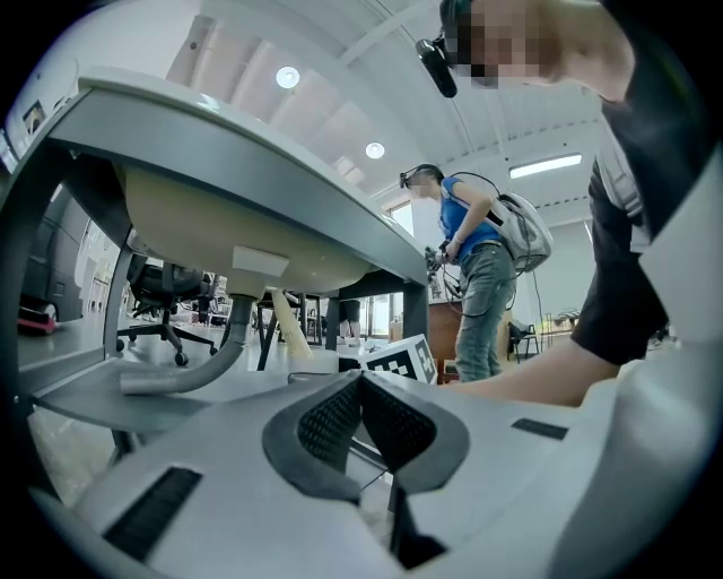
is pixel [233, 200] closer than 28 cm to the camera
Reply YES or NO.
YES
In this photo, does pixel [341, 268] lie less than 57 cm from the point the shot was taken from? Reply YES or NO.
YES
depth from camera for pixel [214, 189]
11.4 cm
